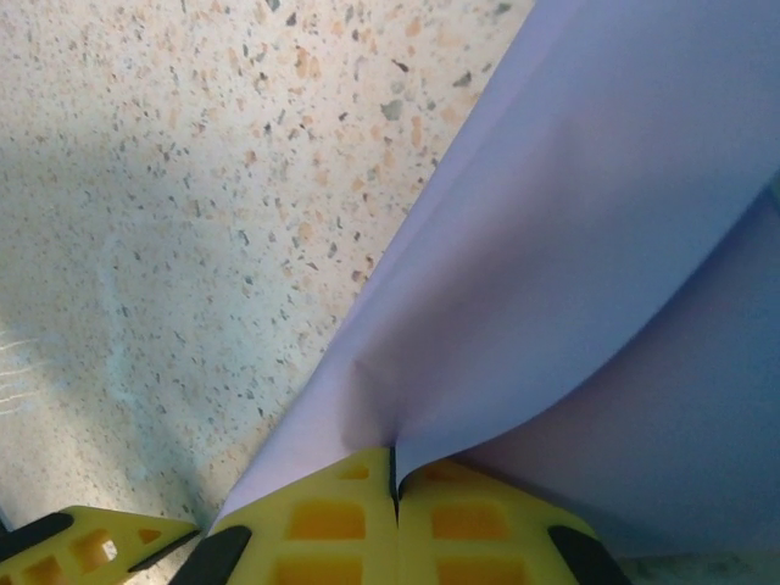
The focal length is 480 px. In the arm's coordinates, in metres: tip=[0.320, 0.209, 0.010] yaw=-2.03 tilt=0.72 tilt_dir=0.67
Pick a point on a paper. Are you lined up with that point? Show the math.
Paper: at (616, 146)
Where the gripper would land if it went straight down: (408, 467)
Gap right in the picture ≈ 0.036 m
Gap up in the picture ≈ 0.059 m
Picture right, in the arm's axes = (cos(yaw), sin(yaw)) = (cos(-2.03), sin(-2.03)) = (-0.443, -0.896)
Picture up, in the arm's axes = (-sin(yaw), cos(yaw)) = (0.896, -0.443)
Move = gap right × picture right + gap up × picture up = 0.036 × (-0.443, -0.896) + 0.059 × (0.896, -0.443) = (0.037, -0.058) m
Target = tip + move = (0.320, 0.209) + (0.037, -0.058) = (0.357, 0.151) m
Distance to move = √(0.037² + (-0.058)²) = 0.069 m
Lined up (within 0.02 m)? 0.069 ≥ 0.02, so no
